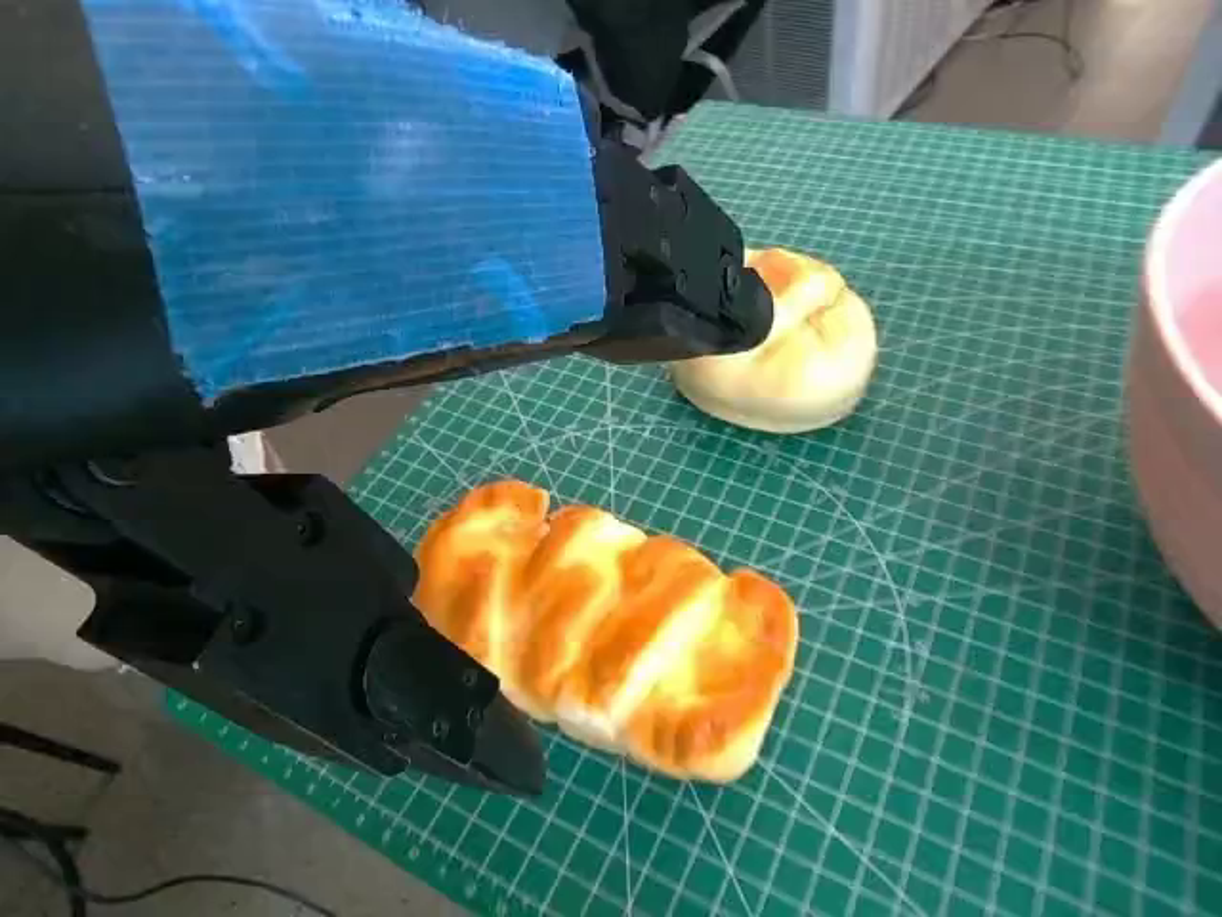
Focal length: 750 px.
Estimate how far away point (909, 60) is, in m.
1.774
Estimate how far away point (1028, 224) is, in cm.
34.8
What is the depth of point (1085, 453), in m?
0.259
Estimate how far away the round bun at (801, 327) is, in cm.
27.5
